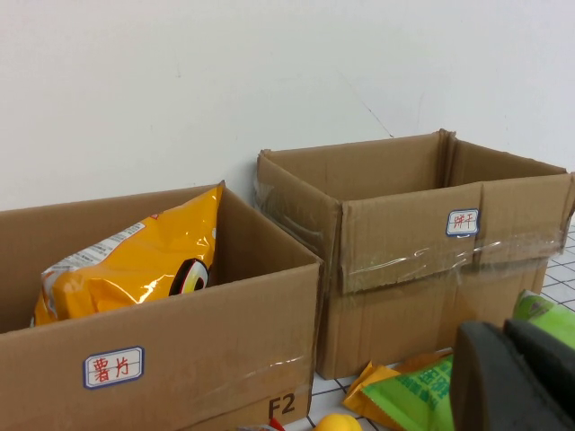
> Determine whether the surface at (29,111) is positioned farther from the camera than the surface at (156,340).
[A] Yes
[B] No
[A] Yes
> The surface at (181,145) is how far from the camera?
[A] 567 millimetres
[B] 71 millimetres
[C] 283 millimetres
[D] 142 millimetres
[A] 567 millimetres
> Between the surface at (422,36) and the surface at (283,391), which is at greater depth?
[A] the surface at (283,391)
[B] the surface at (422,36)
[B] the surface at (422,36)
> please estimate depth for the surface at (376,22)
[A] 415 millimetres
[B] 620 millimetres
[B] 620 millimetres
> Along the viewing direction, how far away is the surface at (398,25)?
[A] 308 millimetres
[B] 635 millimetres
[B] 635 millimetres
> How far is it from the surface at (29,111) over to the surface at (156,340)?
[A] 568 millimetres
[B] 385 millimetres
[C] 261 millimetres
[C] 261 millimetres
